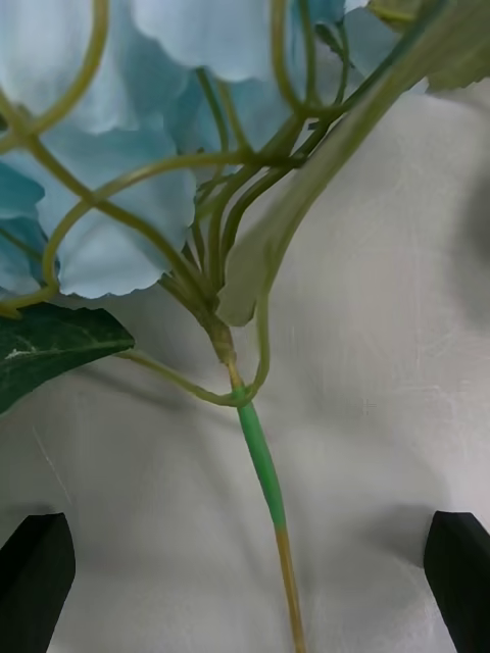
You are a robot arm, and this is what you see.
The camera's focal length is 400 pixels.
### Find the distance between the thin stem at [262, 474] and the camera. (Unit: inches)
4

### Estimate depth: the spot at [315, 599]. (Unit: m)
0.10

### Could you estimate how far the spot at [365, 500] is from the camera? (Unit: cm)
10

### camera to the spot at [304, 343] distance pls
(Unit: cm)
11

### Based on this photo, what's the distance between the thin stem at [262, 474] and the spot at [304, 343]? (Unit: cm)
4

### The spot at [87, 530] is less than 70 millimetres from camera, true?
no

